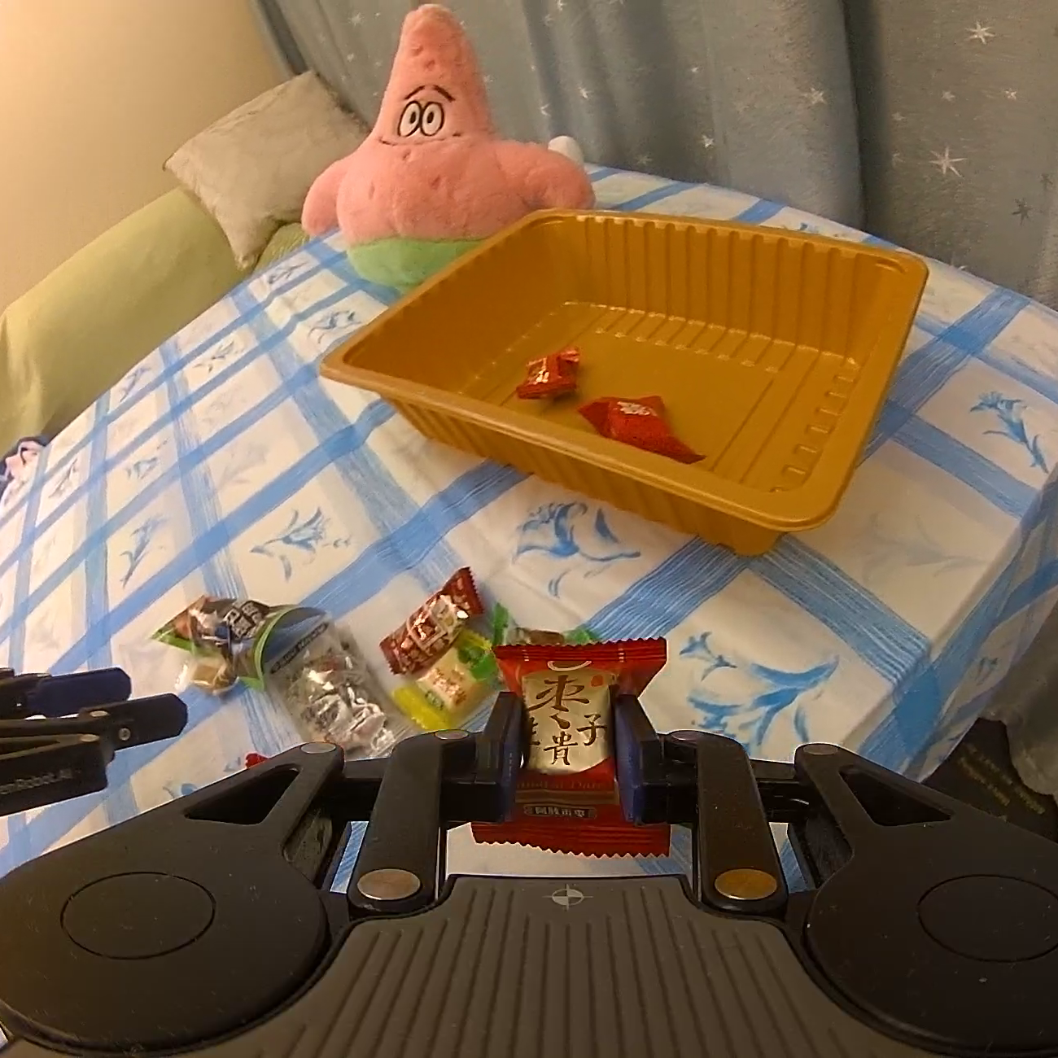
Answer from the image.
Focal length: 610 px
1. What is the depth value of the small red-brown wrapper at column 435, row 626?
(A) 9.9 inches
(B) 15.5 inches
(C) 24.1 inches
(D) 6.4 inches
(A)
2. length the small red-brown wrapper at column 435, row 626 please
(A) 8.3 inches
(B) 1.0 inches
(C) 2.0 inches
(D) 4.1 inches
(C)
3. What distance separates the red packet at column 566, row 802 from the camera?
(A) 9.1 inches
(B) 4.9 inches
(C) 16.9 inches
(B)
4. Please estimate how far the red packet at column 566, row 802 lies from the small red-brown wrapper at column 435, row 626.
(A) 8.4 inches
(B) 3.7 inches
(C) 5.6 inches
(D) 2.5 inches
(C)
